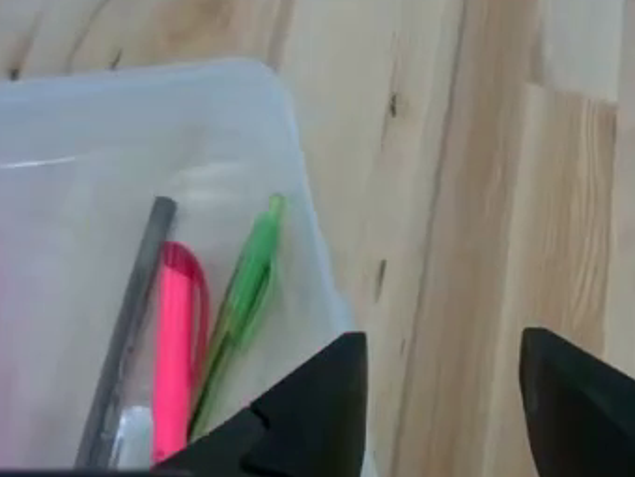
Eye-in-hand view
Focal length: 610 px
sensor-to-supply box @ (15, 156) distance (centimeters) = 24.0
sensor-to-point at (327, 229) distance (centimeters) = 24.4
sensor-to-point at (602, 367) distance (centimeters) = 8.3
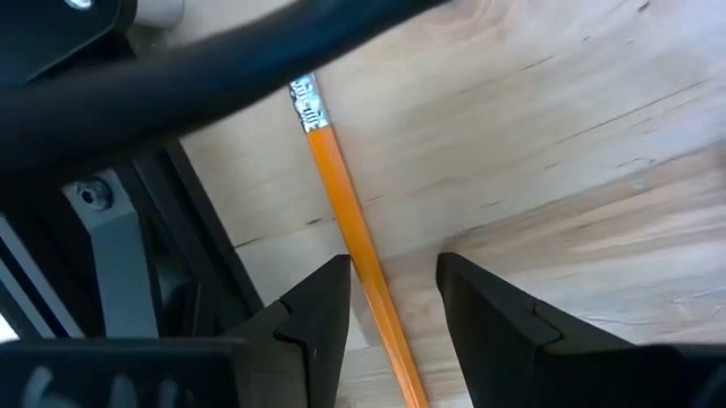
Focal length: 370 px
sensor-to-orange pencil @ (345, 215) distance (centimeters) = 10.3
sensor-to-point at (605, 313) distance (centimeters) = 10.1
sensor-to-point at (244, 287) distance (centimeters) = 11.6
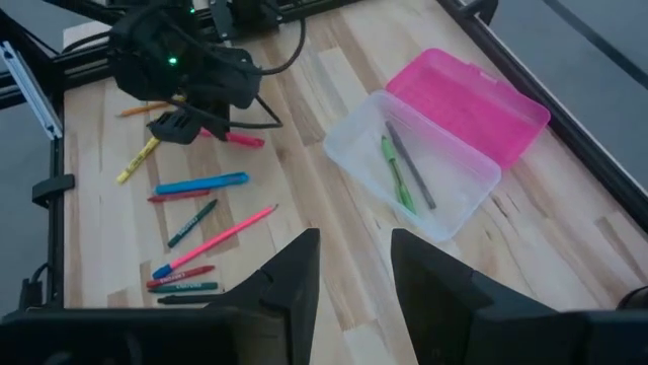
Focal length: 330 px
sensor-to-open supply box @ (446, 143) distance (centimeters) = 46.3
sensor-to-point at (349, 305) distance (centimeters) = 39.6
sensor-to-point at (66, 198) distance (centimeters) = 48.7
